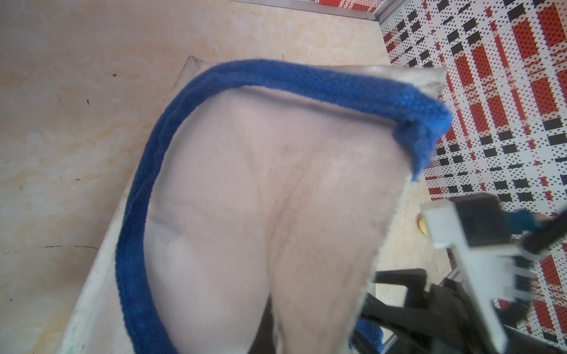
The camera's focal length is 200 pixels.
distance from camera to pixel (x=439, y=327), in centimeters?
I'd say 13.2 centimeters.
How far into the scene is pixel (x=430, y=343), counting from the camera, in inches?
5.0 inches from the camera.
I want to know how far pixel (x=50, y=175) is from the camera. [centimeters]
It's roughly 23.9 centimeters from the lens.
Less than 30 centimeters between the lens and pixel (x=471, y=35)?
no
